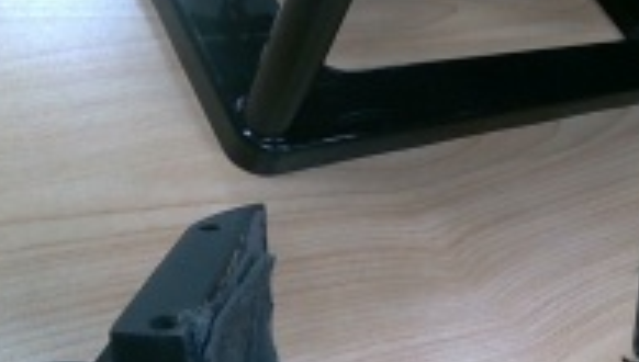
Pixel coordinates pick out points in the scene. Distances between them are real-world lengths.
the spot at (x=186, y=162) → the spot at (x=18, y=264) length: 5.7cm.
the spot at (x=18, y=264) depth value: 18.5cm.
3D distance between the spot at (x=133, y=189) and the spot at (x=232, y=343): 13.6cm.
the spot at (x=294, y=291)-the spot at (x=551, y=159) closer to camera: The spot at (x=294, y=291).
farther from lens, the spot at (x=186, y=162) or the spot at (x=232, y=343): The spot at (x=186, y=162).
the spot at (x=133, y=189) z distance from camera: 21.0cm.
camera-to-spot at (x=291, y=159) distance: 22.6cm.
